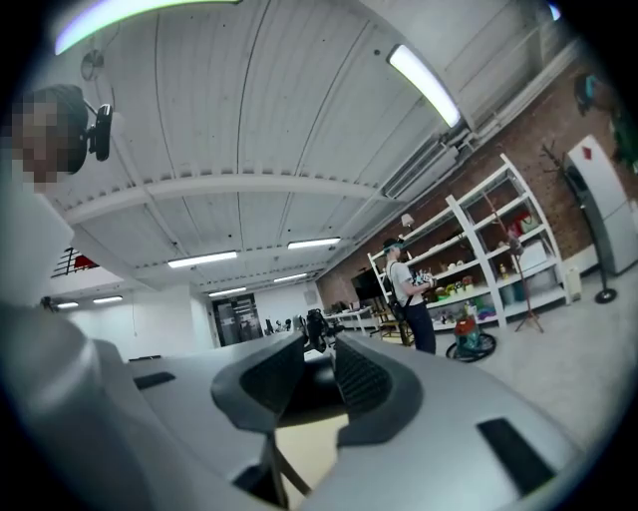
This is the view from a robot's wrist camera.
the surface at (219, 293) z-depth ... 13.8ft
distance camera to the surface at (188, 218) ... 5.7ft
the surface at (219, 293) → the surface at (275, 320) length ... 6.6ft
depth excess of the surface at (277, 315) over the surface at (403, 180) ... 7.2ft
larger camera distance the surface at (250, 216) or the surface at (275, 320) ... the surface at (275, 320)
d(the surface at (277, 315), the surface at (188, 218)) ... 11.6ft
